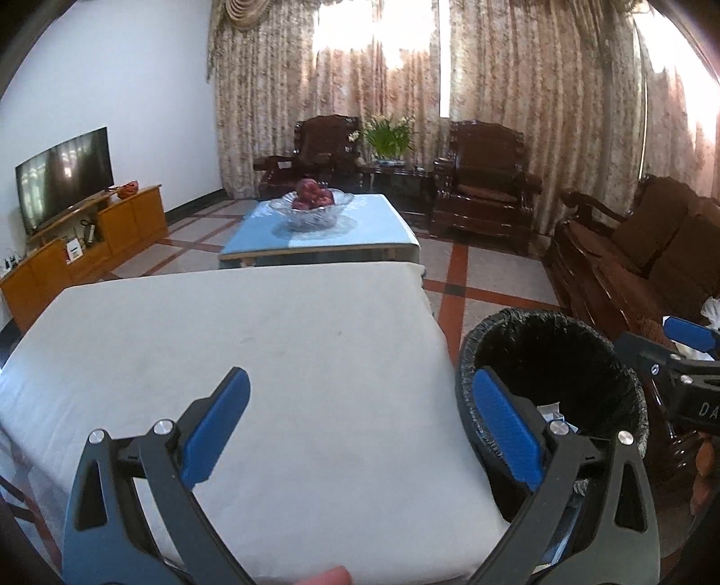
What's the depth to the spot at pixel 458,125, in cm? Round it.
208 centimetres from the camera.
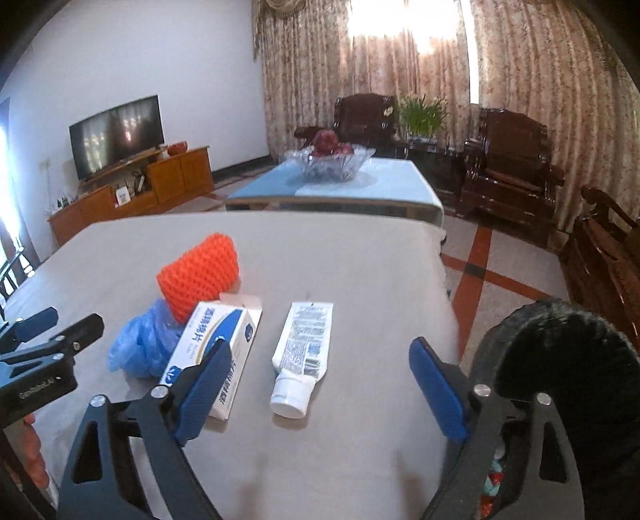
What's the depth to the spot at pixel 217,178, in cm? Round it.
307 centimetres from the camera.
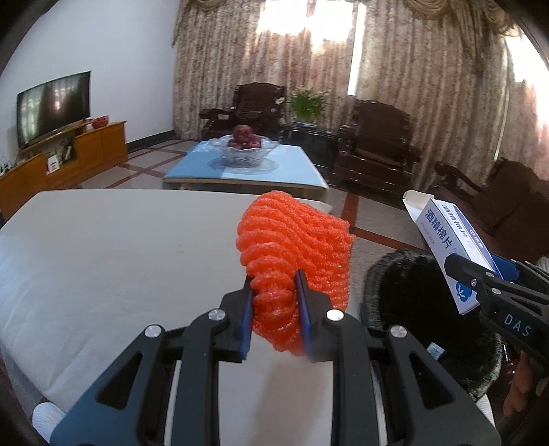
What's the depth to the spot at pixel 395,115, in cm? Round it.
192 centimetres from the camera.
